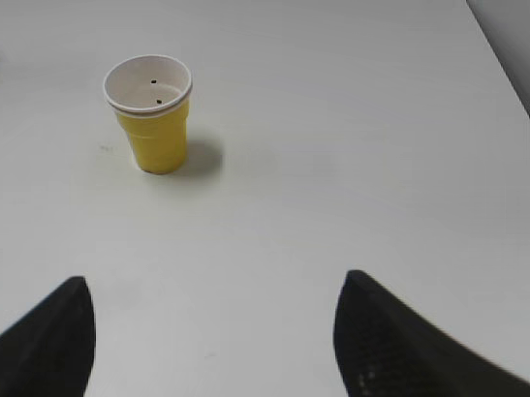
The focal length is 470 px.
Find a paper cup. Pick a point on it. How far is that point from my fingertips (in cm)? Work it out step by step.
Where the fingertips would meet: at (217, 314), depth ≈ 12.1 cm
Paper cup: at (147, 87), depth ≈ 41.3 cm
Forward = object depth - fingertip depth = 41.3 - 12.1 = 29.2 cm
Right of the fingertips ≈ -6.3 cm
Down from the fingertips ≈ -13.6 cm
Distance = √(forward² + right² + down²) = √(29.2² + (-6.3)² + (-13.6)²) = 32.8 cm
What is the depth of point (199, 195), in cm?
40.9
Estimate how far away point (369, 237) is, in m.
0.376
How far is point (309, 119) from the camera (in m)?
0.462
